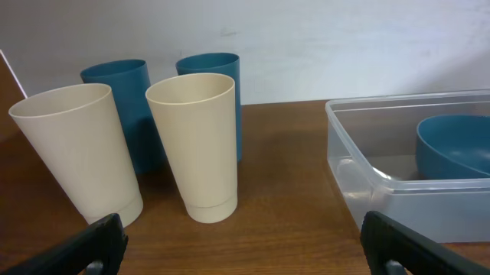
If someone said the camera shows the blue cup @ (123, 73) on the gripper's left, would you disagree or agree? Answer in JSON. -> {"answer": "agree"}
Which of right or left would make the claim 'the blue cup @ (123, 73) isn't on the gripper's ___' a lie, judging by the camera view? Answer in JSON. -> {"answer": "left"}
